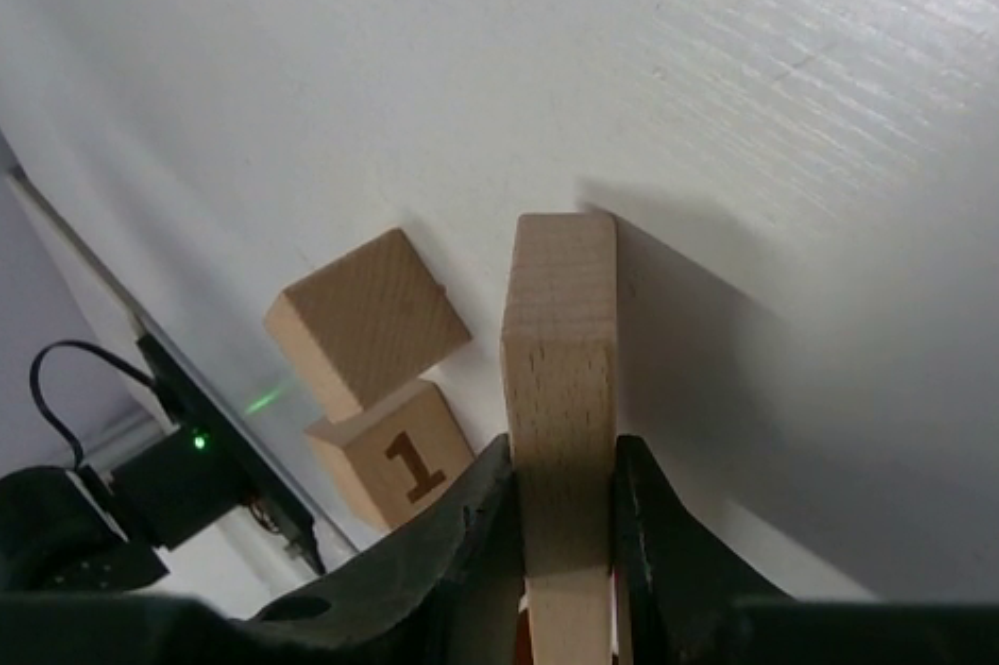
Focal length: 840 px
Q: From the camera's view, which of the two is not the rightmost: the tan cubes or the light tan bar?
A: The tan cubes
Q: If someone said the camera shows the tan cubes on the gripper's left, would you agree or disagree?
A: Agree
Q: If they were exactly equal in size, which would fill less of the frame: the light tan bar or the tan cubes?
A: The tan cubes
